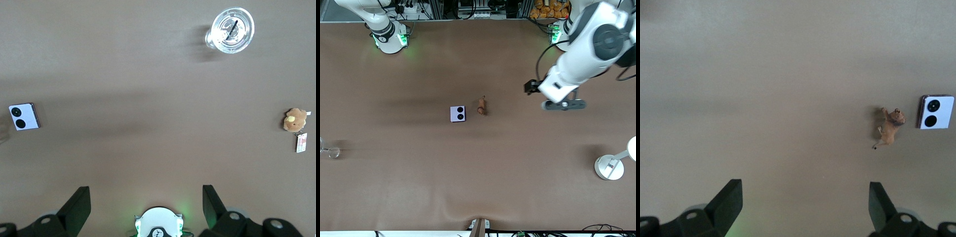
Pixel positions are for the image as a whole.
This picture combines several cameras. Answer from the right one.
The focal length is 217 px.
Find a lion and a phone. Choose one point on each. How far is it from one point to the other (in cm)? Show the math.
Lion: pixel (888, 130), depth: about 48.6 cm
Phone: pixel (936, 112), depth: about 51.4 cm
Gap across the image: about 13.0 cm
Depth gap = 51.4 - 48.6 = 2.8 cm
Straight-line distance = sqrt(gap across the image^2 + depth gap^2) = sqrt(13.0^2 + 2.8^2) = 13.3 cm
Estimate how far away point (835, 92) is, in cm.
49.5
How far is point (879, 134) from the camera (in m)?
0.54
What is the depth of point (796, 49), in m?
0.46
